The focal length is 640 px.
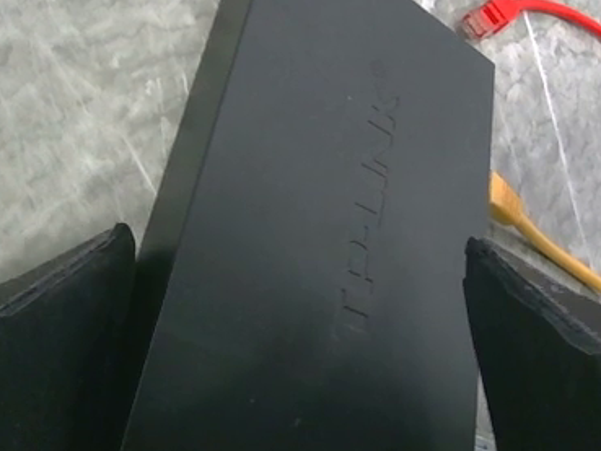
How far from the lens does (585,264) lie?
11.13 inches

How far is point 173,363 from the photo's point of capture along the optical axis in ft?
0.428

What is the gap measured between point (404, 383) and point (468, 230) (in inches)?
2.16

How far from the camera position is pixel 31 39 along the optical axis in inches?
6.08

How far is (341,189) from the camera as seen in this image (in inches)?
6.61

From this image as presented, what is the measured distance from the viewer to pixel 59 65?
0.157 metres

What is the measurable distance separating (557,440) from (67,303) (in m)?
0.082

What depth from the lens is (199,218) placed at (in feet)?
0.463

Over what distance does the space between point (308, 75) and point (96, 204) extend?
6.4 centimetres

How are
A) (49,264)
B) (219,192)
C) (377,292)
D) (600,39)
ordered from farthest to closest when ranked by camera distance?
(600,39) → (377,292) → (219,192) → (49,264)

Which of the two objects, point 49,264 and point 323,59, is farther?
point 323,59

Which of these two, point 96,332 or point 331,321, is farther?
point 331,321

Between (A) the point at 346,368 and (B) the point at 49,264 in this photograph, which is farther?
(A) the point at 346,368

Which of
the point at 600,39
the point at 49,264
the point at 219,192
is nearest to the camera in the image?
the point at 49,264

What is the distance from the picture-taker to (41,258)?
0.146 metres

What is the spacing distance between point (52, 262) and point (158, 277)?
0.024 meters

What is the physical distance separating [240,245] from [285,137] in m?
0.032

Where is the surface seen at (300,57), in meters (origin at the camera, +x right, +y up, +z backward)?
(0.000, 0.045, -0.170)

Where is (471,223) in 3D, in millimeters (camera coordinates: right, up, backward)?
(53, 1, -198)

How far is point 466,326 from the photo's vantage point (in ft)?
0.608

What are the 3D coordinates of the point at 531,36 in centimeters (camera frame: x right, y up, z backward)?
(11.4, 9.3, -30.3)

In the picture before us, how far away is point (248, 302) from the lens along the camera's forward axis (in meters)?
0.144

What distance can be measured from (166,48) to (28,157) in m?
0.051
